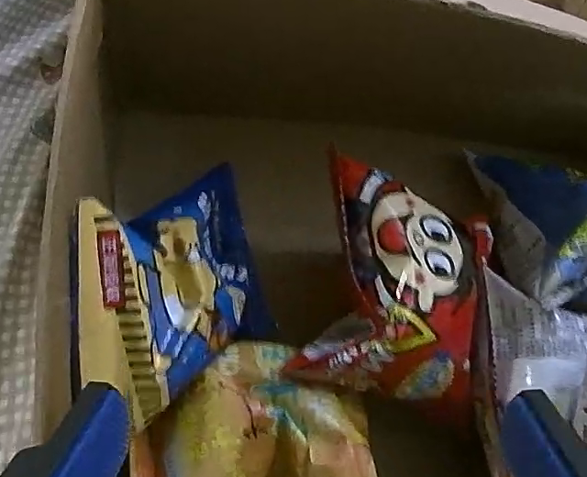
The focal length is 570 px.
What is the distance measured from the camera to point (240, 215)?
239 millimetres

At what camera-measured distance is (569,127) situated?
25.1 cm

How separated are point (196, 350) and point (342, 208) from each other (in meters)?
0.070

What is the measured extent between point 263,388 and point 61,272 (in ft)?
0.262

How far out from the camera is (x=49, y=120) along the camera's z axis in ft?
0.891

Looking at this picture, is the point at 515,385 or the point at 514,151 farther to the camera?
the point at 514,151

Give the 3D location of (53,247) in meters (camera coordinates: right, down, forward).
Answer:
(-0.059, 0.002, 0.130)

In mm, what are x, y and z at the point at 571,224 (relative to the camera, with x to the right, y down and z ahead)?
(113, -6, 211)

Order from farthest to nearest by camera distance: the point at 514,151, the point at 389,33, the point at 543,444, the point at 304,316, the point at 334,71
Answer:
the point at 514,151
the point at 304,316
the point at 334,71
the point at 389,33
the point at 543,444

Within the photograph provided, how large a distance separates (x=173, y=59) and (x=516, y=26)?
0.124 meters

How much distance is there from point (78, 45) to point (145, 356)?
3.53 inches

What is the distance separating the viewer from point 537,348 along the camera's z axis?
19.8 centimetres

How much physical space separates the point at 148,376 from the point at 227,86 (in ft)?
0.402

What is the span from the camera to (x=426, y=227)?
19.5cm

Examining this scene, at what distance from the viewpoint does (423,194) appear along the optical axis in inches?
10.37

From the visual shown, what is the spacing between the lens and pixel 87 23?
145mm

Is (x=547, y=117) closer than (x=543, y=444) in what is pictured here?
No

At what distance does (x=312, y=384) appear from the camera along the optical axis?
0.188m

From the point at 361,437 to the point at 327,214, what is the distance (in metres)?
0.105

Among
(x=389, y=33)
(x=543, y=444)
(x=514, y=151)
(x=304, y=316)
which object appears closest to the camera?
(x=543, y=444)

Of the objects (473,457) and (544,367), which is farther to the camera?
(473,457)

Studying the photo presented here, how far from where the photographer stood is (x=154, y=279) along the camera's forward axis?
17.0cm

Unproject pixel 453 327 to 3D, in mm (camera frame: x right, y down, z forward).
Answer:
(55, 30, 187)
